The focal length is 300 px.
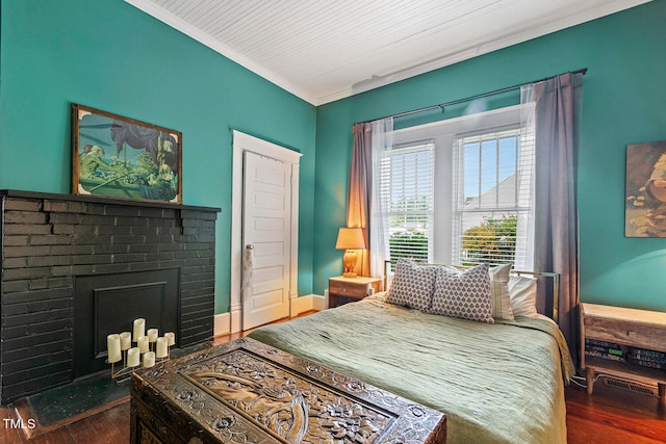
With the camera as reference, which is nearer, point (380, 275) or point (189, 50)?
point (189, 50)

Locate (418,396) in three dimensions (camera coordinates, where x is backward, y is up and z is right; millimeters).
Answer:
(-1137, -661, 325)

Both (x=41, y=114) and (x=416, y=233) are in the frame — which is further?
(x=416, y=233)

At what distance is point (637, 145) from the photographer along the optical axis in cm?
231

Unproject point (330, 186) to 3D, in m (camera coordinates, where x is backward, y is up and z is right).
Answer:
(-4.21, 0.50, -0.04)

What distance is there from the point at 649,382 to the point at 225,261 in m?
3.63

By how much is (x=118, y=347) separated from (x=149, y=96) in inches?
82.2

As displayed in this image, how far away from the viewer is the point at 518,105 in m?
2.84

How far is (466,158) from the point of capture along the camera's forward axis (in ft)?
10.3

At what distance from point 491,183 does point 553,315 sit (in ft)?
4.20

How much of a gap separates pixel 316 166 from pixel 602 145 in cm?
312

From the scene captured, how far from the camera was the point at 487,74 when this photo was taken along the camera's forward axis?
9.97 feet

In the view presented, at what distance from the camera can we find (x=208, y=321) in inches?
118

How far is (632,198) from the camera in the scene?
232 cm

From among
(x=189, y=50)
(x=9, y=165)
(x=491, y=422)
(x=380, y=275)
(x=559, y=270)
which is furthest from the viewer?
(x=380, y=275)

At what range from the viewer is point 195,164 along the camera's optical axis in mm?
3006

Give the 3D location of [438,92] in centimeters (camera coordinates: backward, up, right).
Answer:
(-334, 144, 117)

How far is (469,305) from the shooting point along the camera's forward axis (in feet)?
7.17

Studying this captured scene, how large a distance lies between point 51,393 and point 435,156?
379cm

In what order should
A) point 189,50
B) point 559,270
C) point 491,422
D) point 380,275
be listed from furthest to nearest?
1. point 380,275
2. point 189,50
3. point 559,270
4. point 491,422

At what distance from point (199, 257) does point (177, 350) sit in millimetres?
856

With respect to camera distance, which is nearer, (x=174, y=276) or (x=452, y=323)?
(x=452, y=323)

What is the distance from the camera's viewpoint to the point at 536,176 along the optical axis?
2631 mm
